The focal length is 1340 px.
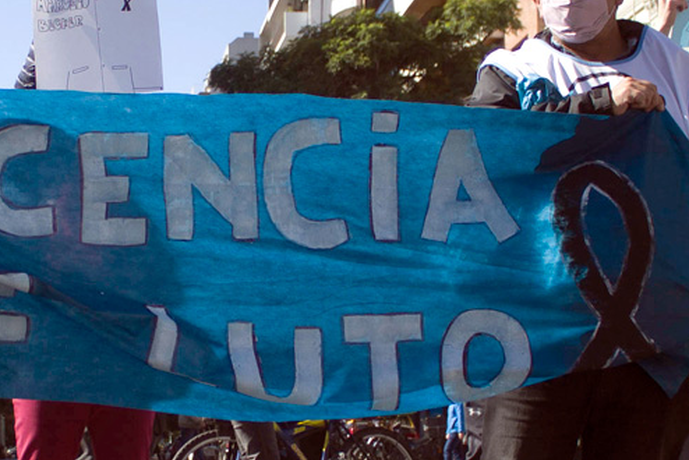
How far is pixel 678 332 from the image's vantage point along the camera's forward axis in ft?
12.0

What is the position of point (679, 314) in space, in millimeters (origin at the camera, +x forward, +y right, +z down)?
(3691, 875, 228)

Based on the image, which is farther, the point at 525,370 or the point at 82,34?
the point at 82,34

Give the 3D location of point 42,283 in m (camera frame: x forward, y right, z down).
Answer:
(3.59, -0.82, 0.14)

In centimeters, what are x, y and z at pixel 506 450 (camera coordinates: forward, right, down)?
(341, 40, 55)

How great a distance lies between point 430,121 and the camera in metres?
3.95

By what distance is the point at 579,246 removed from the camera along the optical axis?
12.6 feet

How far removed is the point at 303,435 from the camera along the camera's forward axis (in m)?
8.72

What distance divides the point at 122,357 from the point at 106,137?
0.63 m

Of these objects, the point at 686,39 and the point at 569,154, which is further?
the point at 686,39

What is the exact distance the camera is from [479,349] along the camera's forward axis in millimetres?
3724

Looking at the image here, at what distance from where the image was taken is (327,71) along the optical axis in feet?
116

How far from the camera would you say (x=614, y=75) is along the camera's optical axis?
12.3 feet

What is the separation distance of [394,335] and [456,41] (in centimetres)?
3209

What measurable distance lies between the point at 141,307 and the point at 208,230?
11.8 inches

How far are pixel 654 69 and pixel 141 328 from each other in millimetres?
1593

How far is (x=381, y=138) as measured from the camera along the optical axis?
396cm

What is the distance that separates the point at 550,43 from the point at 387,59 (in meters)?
31.2

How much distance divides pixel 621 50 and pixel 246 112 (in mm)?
1063

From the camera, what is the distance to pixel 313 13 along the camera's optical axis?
3190 inches
